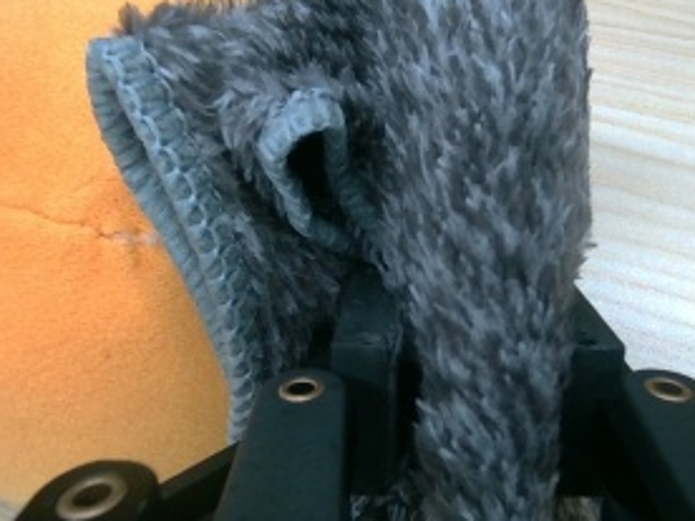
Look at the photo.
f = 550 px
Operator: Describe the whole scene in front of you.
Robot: A shaggy grey cloth with blue-grey stitched edging is bunched up between the black fingers of my gripper. On the left is a soft-looking orange surface with a crease or mark on it. On the right is a pale surface with a wood-grain look.
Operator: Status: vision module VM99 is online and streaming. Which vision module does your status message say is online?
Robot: The vision module that's online is VM99.
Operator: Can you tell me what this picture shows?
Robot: My black gripper is around a fluffy grey cloth with stitched edging, with an orange surface and a pale wood-grain surface behind it.
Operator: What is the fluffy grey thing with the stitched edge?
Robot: It's a fuzzy cloth, folded over on itself.
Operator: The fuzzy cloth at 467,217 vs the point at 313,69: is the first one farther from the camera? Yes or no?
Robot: No.
